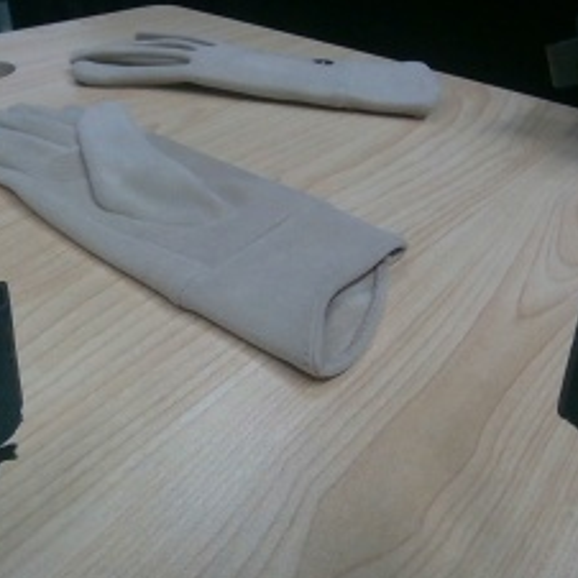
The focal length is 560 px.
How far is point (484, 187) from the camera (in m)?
0.276
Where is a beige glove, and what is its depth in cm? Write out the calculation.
Pixel: (387, 88)
Edge pixels: (75, 55), (439, 89)
Apparent size = √((439 − 75)² + (89 − 55)²) = 366 px
Physical size ≈ 24.7 cm
Depth = focal length × physical size / apparent size = 560 × 24.7 / 366 = 37.8 cm
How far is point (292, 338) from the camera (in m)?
0.185
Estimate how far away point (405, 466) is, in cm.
15.0
